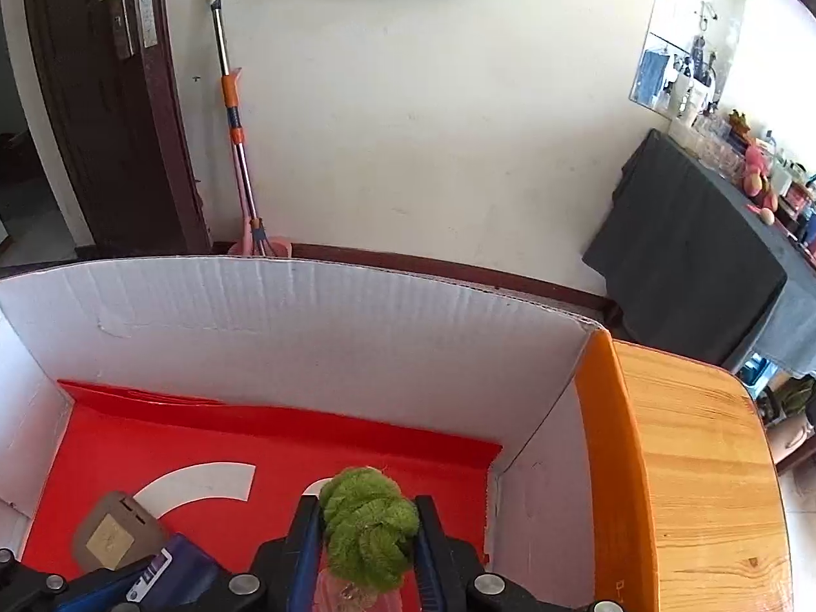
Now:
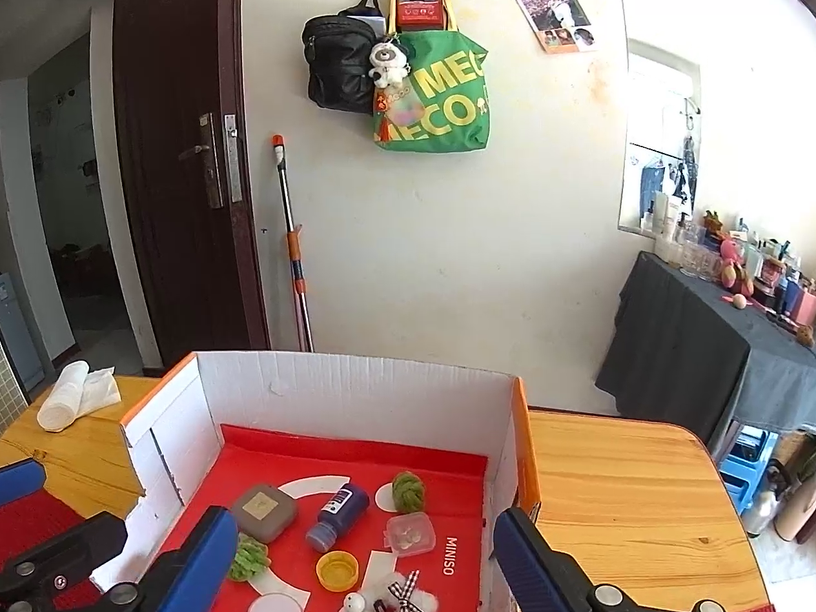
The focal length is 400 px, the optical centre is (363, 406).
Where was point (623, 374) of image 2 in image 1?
[619, 255]
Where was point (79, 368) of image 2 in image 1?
out of view
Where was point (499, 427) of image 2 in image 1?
[539, 401]
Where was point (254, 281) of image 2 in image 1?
[176, 135]
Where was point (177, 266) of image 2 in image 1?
[93, 133]
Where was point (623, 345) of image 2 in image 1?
[620, 224]
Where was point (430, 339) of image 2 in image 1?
[394, 192]
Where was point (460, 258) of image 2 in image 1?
[435, 103]
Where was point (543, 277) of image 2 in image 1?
[535, 135]
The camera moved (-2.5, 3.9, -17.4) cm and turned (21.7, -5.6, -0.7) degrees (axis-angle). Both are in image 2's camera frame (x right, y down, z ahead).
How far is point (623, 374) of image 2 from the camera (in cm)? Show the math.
In image 1: (619, 255)
Lens distortion: too large to triangulate
Depth by eye ≈ 114.6 cm
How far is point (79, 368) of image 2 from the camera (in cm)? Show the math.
In image 1: out of view, so can't triangulate
Depth by eye ≈ 51.2 cm
